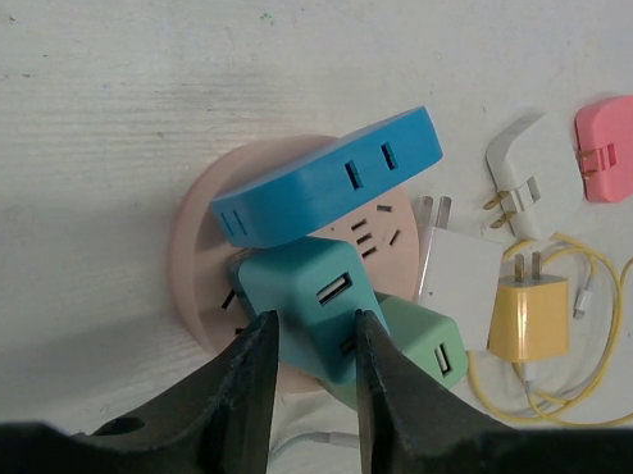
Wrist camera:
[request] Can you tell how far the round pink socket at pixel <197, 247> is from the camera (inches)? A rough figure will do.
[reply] 7 inches
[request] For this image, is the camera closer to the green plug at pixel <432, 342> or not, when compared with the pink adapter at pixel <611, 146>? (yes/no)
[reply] Yes
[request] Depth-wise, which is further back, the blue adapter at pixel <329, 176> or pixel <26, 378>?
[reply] Pixel <26, 378>
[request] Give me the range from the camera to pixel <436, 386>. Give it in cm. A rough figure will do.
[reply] 9 centimetres
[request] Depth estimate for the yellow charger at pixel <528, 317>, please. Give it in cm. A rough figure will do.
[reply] 26 centimetres
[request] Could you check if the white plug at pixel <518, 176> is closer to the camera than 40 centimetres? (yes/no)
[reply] Yes
